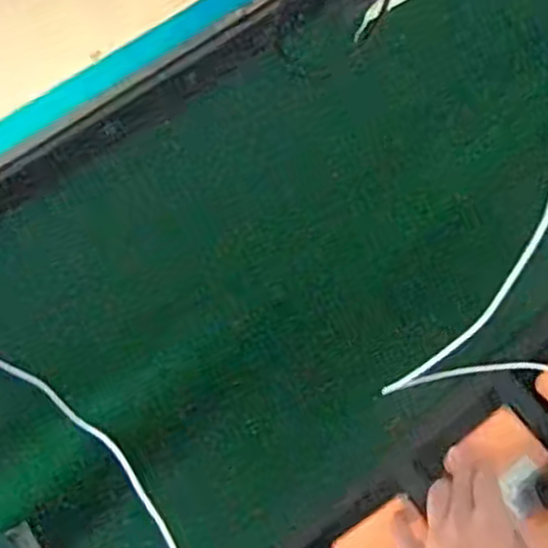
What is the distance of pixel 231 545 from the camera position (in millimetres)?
573

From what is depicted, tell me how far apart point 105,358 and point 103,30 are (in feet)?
0.958

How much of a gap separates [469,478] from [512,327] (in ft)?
0.480

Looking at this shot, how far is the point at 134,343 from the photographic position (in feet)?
1.937

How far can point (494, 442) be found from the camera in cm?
60.1

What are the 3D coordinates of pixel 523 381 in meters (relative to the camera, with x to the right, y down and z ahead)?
(0.215, 0.093, 0.617)

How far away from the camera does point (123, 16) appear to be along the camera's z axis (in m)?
0.357

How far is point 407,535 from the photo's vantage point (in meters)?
0.540

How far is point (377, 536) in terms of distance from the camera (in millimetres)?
579

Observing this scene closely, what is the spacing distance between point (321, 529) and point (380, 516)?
0.049m

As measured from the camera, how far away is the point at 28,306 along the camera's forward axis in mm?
568

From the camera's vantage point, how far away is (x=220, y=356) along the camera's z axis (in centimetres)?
60.4

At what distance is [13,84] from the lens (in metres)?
0.348

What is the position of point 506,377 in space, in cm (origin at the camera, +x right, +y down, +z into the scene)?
(19.9, 9.0, 61.6)

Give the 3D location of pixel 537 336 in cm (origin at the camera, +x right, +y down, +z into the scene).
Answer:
(23.4, 5.6, 63.4)

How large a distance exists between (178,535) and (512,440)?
0.280 m
